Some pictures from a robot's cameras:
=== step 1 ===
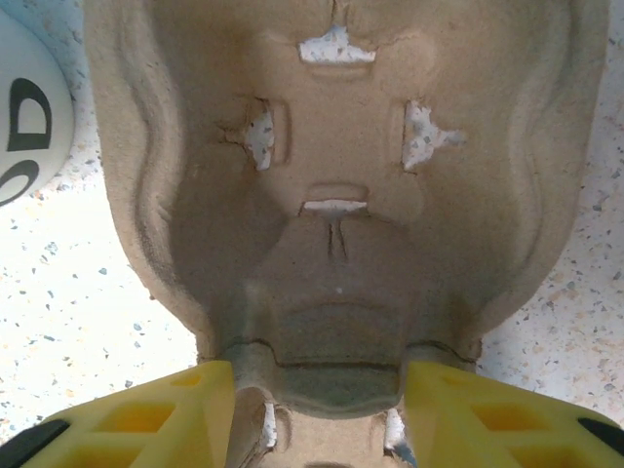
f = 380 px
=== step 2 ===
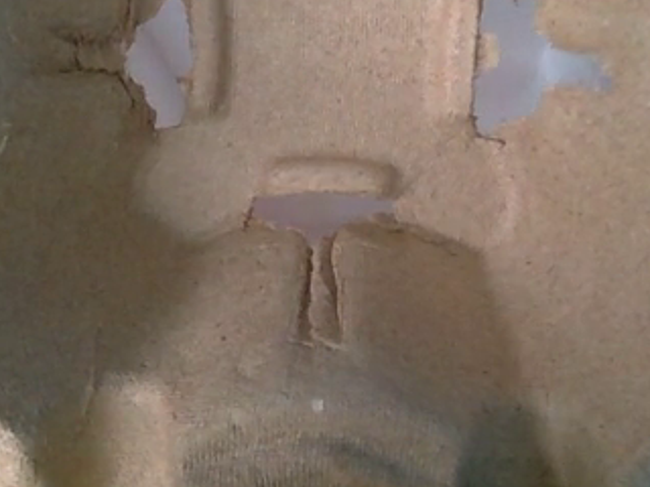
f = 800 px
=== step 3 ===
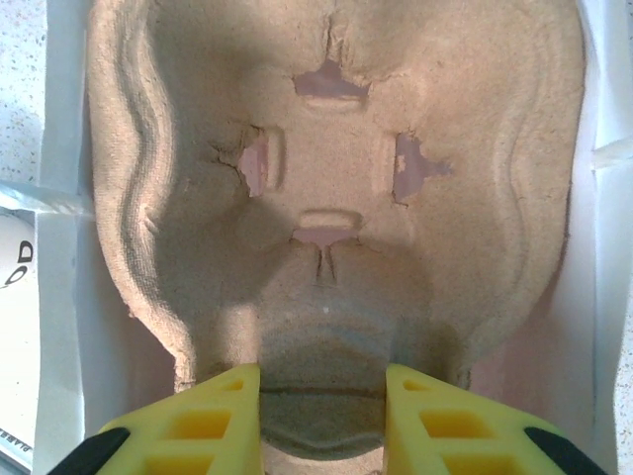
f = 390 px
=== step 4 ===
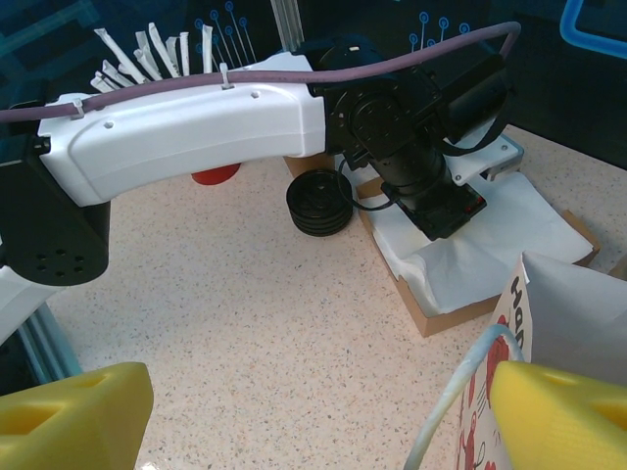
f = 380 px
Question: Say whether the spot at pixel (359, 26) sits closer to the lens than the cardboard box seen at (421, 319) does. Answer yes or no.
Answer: No

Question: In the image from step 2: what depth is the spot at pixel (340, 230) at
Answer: 4.5 inches

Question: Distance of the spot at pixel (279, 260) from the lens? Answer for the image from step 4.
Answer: 21.2 inches

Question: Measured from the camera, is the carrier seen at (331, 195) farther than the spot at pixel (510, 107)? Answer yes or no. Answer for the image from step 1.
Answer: Yes

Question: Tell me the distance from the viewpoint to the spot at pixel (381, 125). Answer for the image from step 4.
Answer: 10.8 inches

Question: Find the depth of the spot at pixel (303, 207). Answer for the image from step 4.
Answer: 20.9 inches

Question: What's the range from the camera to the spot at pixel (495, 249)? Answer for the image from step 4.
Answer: 18.0 inches

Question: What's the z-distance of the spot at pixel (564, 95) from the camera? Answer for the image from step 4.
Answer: 20.6 inches

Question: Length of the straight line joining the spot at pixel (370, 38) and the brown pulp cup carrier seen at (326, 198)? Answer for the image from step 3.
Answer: 1.8 inches

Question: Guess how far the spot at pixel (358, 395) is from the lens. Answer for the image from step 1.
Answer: 3.7 inches

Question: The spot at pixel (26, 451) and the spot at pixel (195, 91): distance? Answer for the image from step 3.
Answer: 15.2 inches

